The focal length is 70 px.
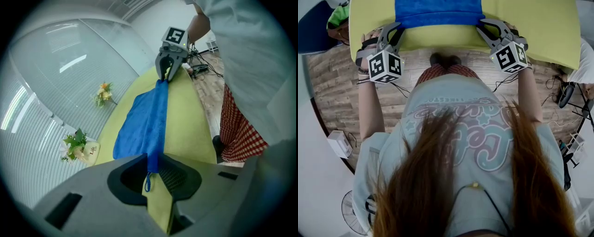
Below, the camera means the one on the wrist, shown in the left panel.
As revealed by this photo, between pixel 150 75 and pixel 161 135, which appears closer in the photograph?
pixel 161 135

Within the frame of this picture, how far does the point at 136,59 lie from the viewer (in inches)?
43.36

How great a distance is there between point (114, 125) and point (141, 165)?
0.312 meters

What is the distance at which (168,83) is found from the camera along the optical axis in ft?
0.804

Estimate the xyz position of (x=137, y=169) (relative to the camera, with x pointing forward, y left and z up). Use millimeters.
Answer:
(81, 16, -69)

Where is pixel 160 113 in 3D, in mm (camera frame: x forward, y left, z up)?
(164, -25, 11)

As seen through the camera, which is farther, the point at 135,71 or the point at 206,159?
the point at 135,71

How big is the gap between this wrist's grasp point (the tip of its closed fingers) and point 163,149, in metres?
0.025

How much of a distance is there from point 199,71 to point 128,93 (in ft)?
6.037

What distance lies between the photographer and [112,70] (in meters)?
0.655

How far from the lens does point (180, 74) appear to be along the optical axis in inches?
9.38

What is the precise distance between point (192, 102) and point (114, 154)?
254 mm

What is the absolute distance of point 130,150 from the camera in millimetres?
163

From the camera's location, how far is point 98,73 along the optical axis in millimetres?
524

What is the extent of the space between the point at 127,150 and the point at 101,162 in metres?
0.191

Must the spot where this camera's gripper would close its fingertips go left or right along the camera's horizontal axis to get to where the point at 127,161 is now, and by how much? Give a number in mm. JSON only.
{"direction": "left", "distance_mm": 37}

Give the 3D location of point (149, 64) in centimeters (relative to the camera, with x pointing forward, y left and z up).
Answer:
(146.9, 2.2, 133.6)

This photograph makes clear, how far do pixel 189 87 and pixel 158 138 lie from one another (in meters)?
0.162

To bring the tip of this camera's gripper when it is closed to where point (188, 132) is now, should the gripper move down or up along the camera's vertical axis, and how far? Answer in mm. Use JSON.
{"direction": "up", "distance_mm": 29}

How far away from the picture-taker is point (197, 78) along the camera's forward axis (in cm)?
129.3

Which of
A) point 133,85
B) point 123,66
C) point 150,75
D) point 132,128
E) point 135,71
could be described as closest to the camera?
point 132,128

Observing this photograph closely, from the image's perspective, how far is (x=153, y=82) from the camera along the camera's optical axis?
0.358 m

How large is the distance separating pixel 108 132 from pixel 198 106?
1.343 ft

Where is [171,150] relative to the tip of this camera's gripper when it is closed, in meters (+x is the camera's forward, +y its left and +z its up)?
(0.002, -0.028, -0.003)

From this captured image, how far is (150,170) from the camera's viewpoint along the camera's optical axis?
0.362ft

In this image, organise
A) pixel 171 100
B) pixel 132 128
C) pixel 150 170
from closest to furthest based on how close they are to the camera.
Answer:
1. pixel 150 170
2. pixel 171 100
3. pixel 132 128

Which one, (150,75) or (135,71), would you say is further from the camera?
(135,71)
